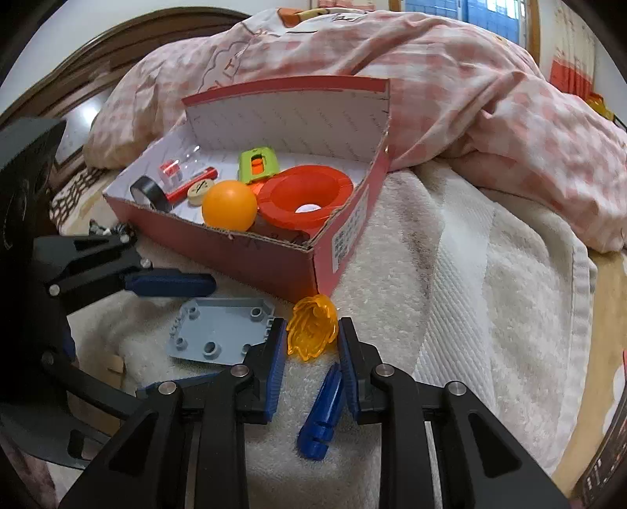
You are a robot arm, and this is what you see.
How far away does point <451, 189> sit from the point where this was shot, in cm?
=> Around 18.3 cm.
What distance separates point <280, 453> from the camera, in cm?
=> Point <280, 453> sits about 8.7 cm away.
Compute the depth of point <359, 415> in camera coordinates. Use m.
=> It's roughly 0.065 m from the lens.
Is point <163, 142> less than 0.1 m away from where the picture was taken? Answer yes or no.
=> no
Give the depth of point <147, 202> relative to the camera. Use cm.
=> Around 18.4 cm.
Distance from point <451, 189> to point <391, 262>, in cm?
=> My estimate is 10.1 cm.
